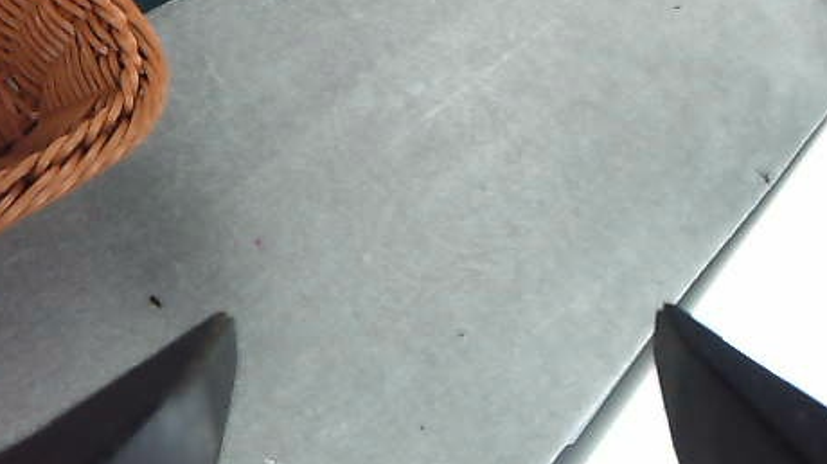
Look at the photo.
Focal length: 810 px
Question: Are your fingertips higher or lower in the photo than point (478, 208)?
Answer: In the photo, the fingertips appear lower than point (478, 208).

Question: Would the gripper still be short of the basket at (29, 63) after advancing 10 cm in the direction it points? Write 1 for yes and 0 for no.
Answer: 1

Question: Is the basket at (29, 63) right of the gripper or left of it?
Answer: I'm going with left.

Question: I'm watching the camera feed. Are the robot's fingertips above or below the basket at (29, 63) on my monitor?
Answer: The robot's fingertips appear below the basket at (29, 63) in the image.

